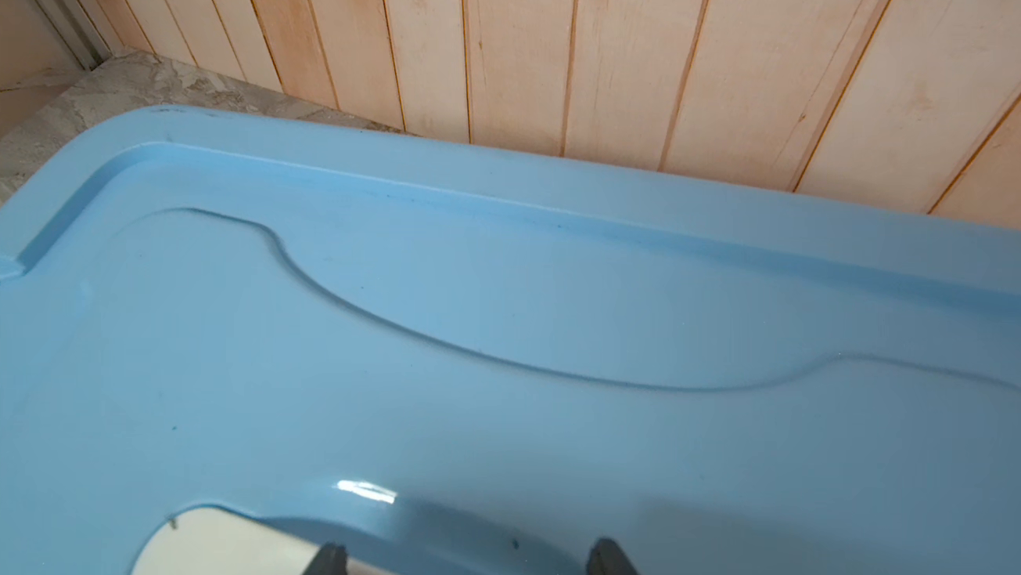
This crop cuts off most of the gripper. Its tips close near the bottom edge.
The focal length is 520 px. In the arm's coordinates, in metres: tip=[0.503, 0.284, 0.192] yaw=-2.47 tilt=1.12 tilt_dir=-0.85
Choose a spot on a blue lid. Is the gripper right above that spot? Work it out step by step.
Blue lid: at (900, 435)
Spot straight below the gripper: (458, 572)
Gap right in the picture ≈ 0.084 m
Gap up in the picture ≈ 0.019 m
Picture right, in the arm's axes = (cos(yaw), sin(yaw)) = (cos(-2.47), sin(-2.47)) = (-0.783, -0.622)
Picture up, in the arm's axes = (-sin(yaw), cos(yaw)) = (0.622, -0.783)
Move = gap right × picture right + gap up × picture up = 0.084 × (-0.783, -0.622) + 0.019 × (0.622, -0.783) = (-0.054, -0.067) m
New position = tip + move = (0.503, 0.284) + (-0.054, -0.067) = (0.449, 0.217) m
Length of the move = √((-0.054)² + (-0.067)²) = 0.086 m
Lined up (within 0.02 m)? 0.086 ≥ 0.02, so no
